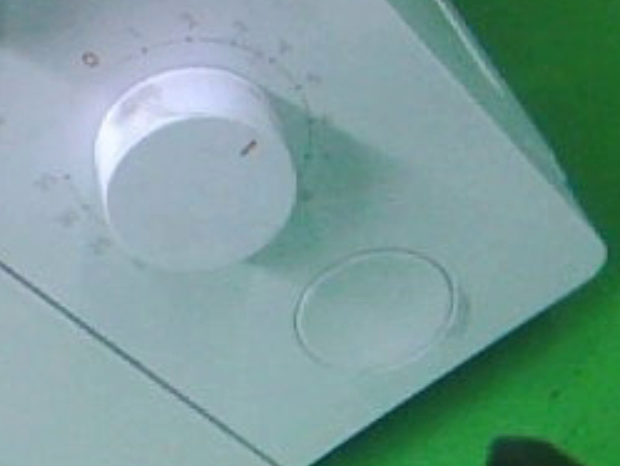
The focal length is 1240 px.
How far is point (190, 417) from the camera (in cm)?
28.5
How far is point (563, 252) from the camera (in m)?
0.272
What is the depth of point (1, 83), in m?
0.228
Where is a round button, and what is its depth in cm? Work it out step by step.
Pixel: (372, 307)
Endpoints: (312, 355), (442, 268)
Size in the image = sqrt((442 - 312)**2 + (355 - 268)**2) = 156 px
True size ~ 3.5 cm
Distance from the camera = focal length * true size / size in the image = 1240 * 3.5 / 156 = 27.8 cm
